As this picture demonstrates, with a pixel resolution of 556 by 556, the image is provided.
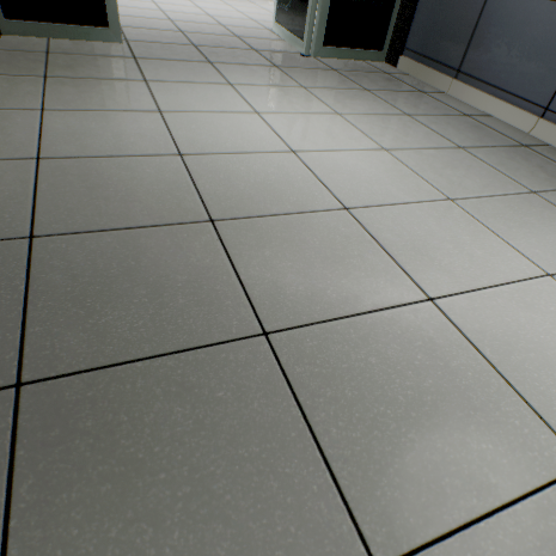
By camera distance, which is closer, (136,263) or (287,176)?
(136,263)

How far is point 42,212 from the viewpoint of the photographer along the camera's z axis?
1.16 m

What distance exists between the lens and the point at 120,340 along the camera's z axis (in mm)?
832

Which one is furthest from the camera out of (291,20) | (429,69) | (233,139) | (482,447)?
(291,20)

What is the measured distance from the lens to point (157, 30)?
340 cm

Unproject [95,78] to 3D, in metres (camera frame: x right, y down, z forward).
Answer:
(-1.00, -1.08, 2.20)

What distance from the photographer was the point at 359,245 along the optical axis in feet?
4.08

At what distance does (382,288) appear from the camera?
1087 mm

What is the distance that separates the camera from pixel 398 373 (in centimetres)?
86

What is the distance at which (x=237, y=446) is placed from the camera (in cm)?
68

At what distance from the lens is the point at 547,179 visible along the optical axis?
6.30ft

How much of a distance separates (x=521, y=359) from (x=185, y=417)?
0.82m

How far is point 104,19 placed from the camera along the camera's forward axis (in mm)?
2787

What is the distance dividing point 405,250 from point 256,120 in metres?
1.18

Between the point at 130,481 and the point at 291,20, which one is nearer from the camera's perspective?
the point at 130,481

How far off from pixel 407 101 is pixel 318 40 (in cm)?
113

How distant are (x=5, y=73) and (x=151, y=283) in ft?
6.08

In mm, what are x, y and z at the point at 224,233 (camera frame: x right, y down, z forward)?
(-166, -132, 1198)

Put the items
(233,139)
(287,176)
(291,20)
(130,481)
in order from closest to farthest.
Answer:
(130,481)
(287,176)
(233,139)
(291,20)

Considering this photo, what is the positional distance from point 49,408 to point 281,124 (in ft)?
5.67

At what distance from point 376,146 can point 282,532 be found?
1.81 m

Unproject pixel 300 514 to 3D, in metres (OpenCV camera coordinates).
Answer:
(0.04, 0.39, 0.60)

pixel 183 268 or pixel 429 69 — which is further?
pixel 429 69
